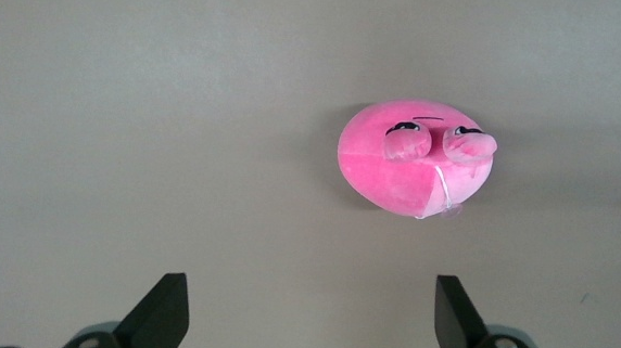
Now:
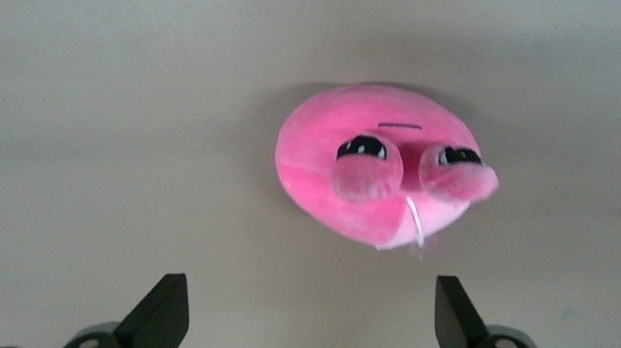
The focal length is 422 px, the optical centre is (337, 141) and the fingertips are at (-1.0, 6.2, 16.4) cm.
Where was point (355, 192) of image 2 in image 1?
[400, 151]
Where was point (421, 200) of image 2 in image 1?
[446, 168]
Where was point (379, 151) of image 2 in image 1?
[415, 127]
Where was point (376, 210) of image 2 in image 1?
[414, 179]
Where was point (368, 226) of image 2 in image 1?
[409, 194]
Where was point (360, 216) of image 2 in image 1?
[403, 185]
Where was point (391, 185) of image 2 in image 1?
[424, 146]
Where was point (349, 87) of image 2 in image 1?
[391, 101]
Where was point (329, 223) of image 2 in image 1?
[379, 198]
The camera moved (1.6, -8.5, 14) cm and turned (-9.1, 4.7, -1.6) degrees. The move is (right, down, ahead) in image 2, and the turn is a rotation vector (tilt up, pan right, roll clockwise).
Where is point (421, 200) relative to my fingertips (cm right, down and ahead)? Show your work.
Same point in image 1: (446, 168)
Lens distortion: small
Without the rotation = (446, 168) rotated by (9.1, -4.7, 1.6) degrees = (410, 103)
Shift in y = 103 − 200 = -97 px
Pixels from centre = 103 − 141 = -38 px
Depth = (focal length × move down − pixels from centre × move ahead) / shift = (422 × (-8.5) − (-38) × 14) / (-97) = (-3587 − (-532)) / (-97) = -3055 / (-97) = 31.5 cm
Right of the camera = (x − centre x) × depth / focal length = (421 − 337) × 31.5 / 422 = 6.3 cm
Down from the camera = (y − centre y) × depth / focal length = (200 − 141) × 31.5 / 422 = 4.4 cm
Offset = (right, down, depth) − fingertips = (6.3, 4.4, 31.5) − (-1.0, 6.2, 16.4) = (7.3, -1.8, 15.1) cm
Would the fingertips close on that exact spot? no
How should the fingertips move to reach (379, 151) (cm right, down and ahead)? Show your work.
Same point in image 1: (415, 127)
Lens distortion: small
Without the rotation = (415, 127) rotated by (9.1, -4.7, 1.6) degrees = (382, 61)
Shift in y = 61 − 151 = -90 px
Pixels from centre = 61 − 141 = -80 px
Depth = (focal length × move down − pixels from centre × move ahead) / shift = (422 × (-8.5) − (-80) × 14) / (-90) = (-3587 − (-1120)) / (-90) = -2467 / (-90) = 27.4 cm
Right of the camera = (x − centre x) × depth / focal length = (379 − 337) × 27.4 / 422 = 2.7 cm
Down from the camera = (y − centre y) × depth / focal length = (151 − 141) × 27.4 / 422 = 0.6 cm
Offset = (right, down, depth) − fingertips = (2.7, 0.6, 27.4) − (-1.0, 6.2, 16.4) = (3.7, -5.6, 11.0) cm
Would the fingertips close on that exact spot? no
